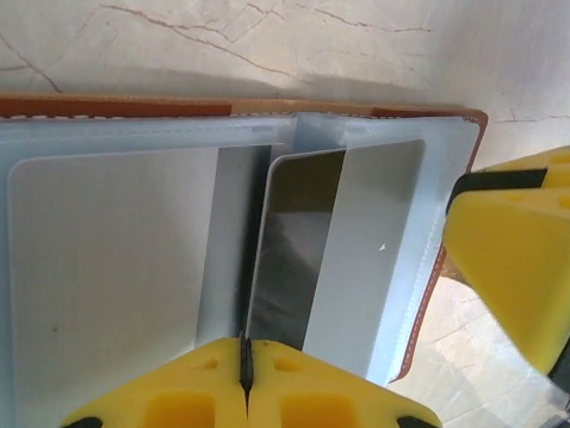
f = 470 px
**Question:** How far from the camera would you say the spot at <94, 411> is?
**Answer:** Roughly 6.3 cm.

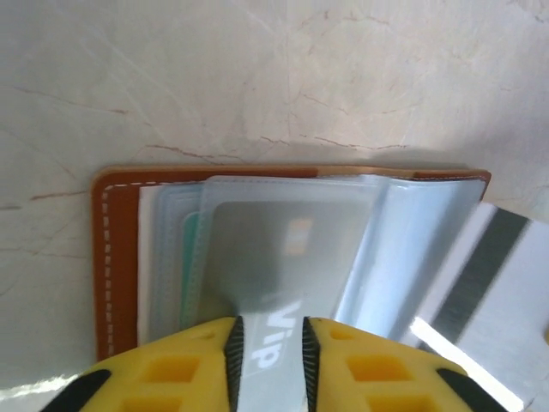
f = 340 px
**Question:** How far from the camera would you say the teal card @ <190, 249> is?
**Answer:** Roughly 8.0 cm.

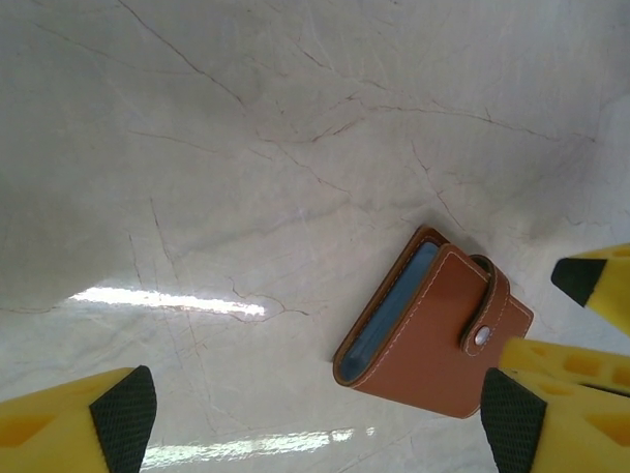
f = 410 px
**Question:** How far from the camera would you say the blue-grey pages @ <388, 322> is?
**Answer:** Roughly 16.6 cm.

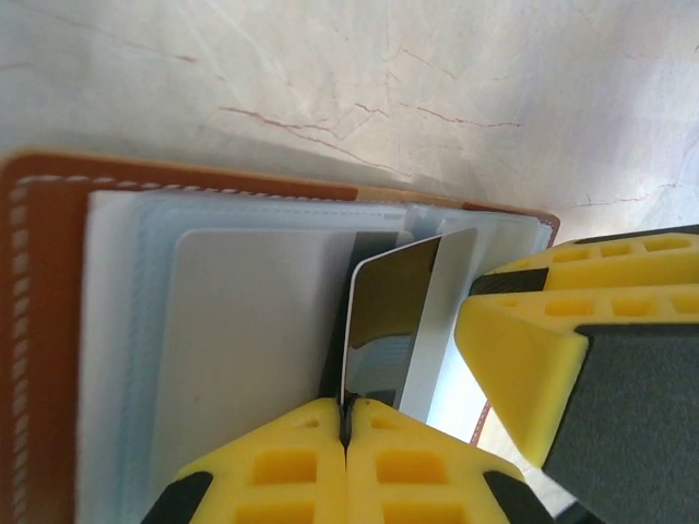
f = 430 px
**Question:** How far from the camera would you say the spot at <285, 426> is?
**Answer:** Roughly 7.6 cm.

